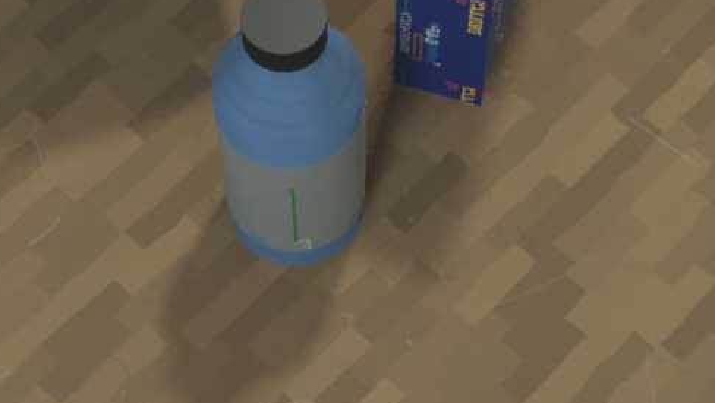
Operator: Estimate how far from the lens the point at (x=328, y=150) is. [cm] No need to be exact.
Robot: about 69 cm
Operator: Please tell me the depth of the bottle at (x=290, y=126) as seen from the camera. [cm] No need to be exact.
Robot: about 68 cm
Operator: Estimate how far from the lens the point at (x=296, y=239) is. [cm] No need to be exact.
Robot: about 76 cm
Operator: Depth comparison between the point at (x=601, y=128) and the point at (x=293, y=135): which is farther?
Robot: the point at (x=601, y=128)
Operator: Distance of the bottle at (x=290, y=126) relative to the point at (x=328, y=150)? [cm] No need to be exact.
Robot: about 2 cm
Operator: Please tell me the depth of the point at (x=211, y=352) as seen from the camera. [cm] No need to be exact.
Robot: about 76 cm
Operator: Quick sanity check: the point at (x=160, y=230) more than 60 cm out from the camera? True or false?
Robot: true
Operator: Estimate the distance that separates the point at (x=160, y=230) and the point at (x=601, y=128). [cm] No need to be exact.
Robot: about 19 cm
